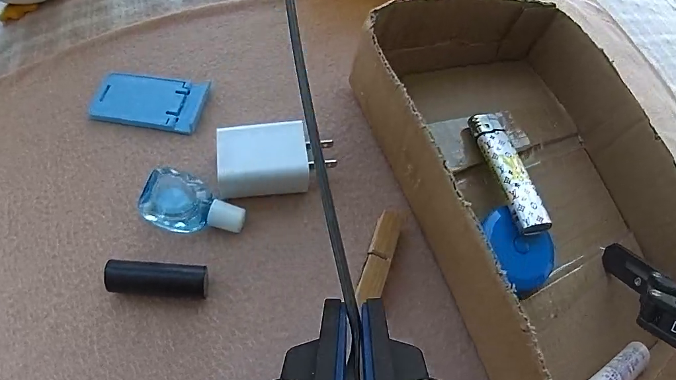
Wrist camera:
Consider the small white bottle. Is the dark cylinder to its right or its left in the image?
left

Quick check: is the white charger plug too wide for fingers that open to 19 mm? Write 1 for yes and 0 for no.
1

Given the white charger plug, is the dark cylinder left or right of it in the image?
left

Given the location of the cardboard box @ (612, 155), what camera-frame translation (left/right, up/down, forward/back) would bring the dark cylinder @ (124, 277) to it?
right 291 mm, then up 69 mm, then forward 80 mm

